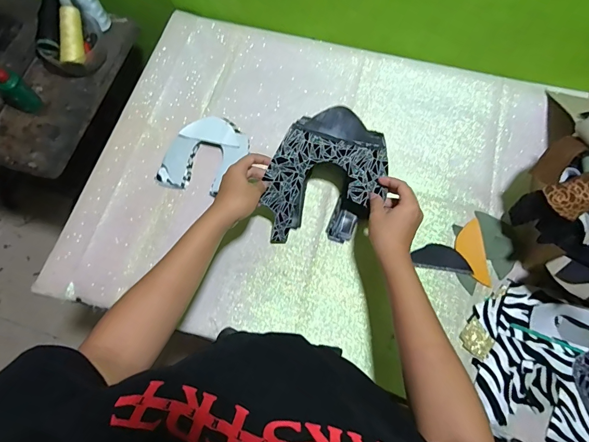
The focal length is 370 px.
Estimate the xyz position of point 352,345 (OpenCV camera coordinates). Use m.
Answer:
(0.087, 0.188, 0.568)

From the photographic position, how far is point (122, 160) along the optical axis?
0.66m

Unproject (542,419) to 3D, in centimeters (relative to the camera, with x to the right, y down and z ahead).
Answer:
(34.1, 27.2, 52.9)

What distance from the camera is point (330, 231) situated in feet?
2.03

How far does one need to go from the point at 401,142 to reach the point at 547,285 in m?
0.32

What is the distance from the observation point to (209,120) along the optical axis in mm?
661

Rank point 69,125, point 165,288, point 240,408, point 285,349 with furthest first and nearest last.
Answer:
point 69,125
point 165,288
point 285,349
point 240,408

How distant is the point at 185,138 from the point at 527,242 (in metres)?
0.60

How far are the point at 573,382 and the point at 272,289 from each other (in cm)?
44.0

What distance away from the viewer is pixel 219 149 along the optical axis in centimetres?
66.1

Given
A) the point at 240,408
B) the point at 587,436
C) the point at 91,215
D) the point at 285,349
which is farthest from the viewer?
the point at 91,215

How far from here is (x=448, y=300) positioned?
58.9 centimetres

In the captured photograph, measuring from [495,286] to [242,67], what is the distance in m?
0.60

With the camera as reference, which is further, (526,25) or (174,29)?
(174,29)

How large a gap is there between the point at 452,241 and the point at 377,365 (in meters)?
0.23

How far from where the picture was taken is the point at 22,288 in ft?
4.43

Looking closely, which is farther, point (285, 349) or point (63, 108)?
point (63, 108)

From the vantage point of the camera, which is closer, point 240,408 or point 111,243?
point 240,408

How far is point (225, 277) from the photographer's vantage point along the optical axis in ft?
1.97

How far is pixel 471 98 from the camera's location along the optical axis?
0.69 m

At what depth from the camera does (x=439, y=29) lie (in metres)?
0.64

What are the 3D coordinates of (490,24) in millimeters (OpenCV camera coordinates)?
(317, -319, 595)

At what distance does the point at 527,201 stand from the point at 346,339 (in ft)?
1.10
